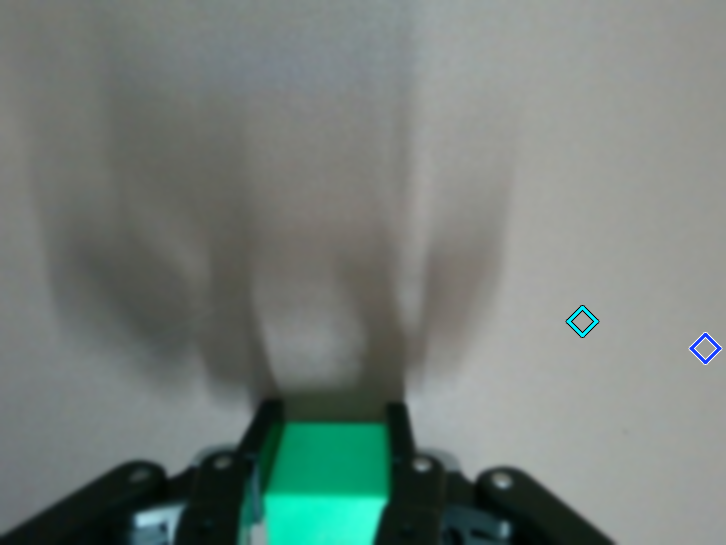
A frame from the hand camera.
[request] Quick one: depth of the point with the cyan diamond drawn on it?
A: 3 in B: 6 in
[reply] B
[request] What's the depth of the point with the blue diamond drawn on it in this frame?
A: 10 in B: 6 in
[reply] B
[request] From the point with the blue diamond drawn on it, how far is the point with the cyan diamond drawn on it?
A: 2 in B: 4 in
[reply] A
